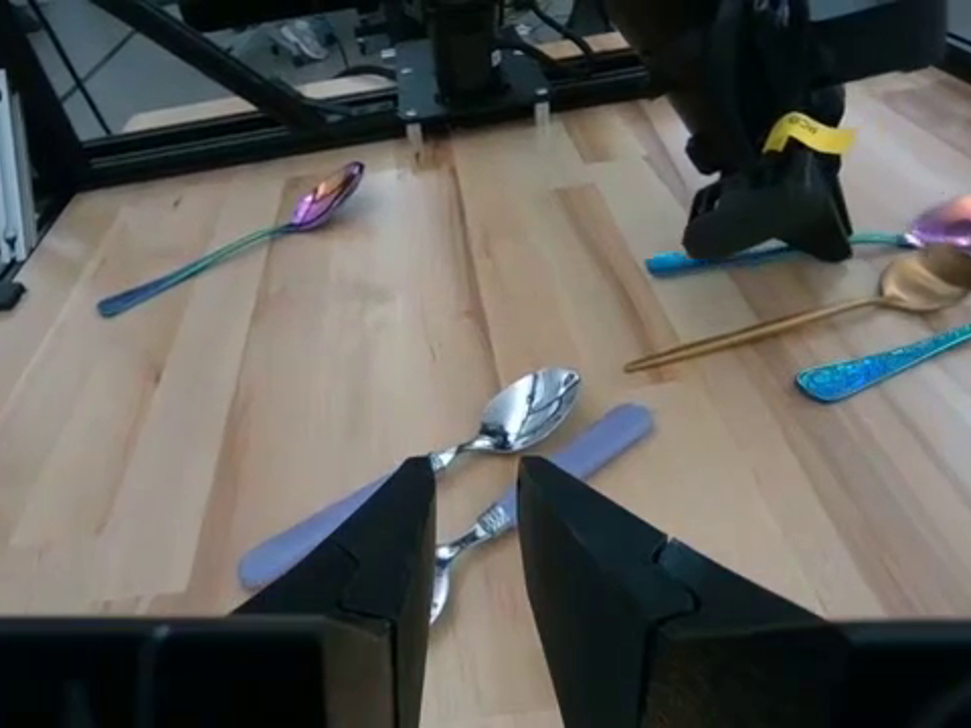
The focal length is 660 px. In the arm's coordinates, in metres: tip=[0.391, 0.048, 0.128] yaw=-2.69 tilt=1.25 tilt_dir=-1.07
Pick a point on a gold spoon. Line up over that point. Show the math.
Gold spoon: pixel (933, 276)
Going straight down, the gripper lands: below the picture
Offset right in the picture ~ 0.225 m
Offset up in the picture ~ 0.202 m
Picture right, in the arm's axes = (cos(yaw), sin(yaw)) = (cos(-2.69), sin(-2.69)) = (-0.900, -0.436)
Picture up, in the arm's axes = (-sin(yaw), cos(yaw)) = (0.436, -0.900)
Move = offset right * picture right + offset up * picture up = 0.225 * (-0.900, -0.436) + 0.202 * (0.436, -0.900) = (-0.114, -0.280) m
New position = tip + move = (0.391, 0.048) + (-0.114, -0.280) = (0.277, -0.232) m
Length of the move = sqrt((-0.114)**2 + (-0.280)**2) = 0.302 m
Lined up to begin with (within 0.02 m)? 0.302 >= 0.02, so no
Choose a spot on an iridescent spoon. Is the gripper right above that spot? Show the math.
Iridescent spoon: pixel (316, 205)
Going straight down, the gripper lands: below the picture
Offset right in the picture ~ -0.103 m
Offset up in the picture ~ 0.362 m
Picture right, in the arm's axes = (cos(yaw), sin(yaw)) = (cos(-2.69), sin(-2.69)) = (-0.900, -0.436)
Picture up, in the arm's axes = (-sin(yaw), cos(yaw)) = (0.436, -0.900)
Move = offset right * picture right + offset up * picture up = -0.103 * (-0.900, -0.436) + 0.362 * (0.436, -0.900) = (0.251, -0.281) m
New position = tip + move = (0.391, 0.048) + (0.251, -0.281) = (0.642, -0.233) m
Length of the move = sqrt(0.251**2 + (-0.281)**2) = 0.377 m
Lined up (within 0.02 m)? 0.377 >= 0.02, so no
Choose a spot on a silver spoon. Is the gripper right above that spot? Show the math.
Silver spoon: pixel (528, 407)
Going straight down, the gripper lands: below the picture
Offset right in the picture ~ 0.019 m
Offset up in the picture ~ 0.141 m
Picture right, in the arm's axes = (cos(yaw), sin(yaw)) = (cos(-2.69), sin(-2.69)) = (-0.900, -0.436)
Picture up, in the arm's axes = (-sin(yaw), cos(yaw)) = (0.436, -0.900)
Move = offset right * picture right + offset up * picture up = 0.019 * (-0.900, -0.436) + 0.141 * (0.436, -0.900) = (0.044, -0.135) m
New position = tip + move = (0.391, 0.048) + (0.044, -0.135) = (0.435, -0.087) m
Length of the move = sqrt(0.044**2 + (-0.135)**2) = 0.142 m
Lined up (within 0.02 m)? 0.142 >= 0.02, so no
